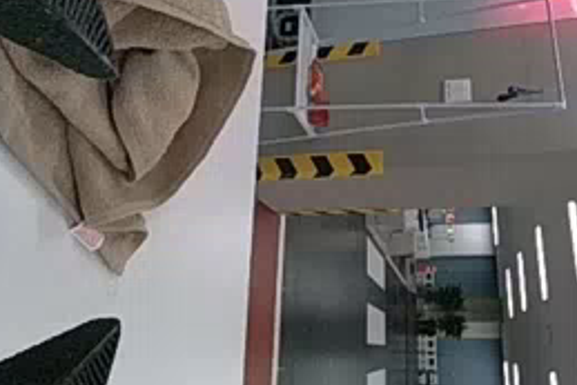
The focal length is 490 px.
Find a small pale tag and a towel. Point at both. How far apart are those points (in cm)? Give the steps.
Small pale tag: at (87, 237), depth: about 36.7 cm
Towel: at (110, 141), depth: about 36.2 cm
Gap in the image plane: about 7.5 cm
Depth gap = 36.7 - 36.2 = 0.5 cm
Distance = sqrt(gap in the image plane^2 + depth gap^2) = sqrt(7.5^2 + 0.5^2) = 7.5 cm
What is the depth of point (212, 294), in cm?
57.3
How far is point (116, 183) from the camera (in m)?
0.38
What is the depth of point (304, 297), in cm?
382.4
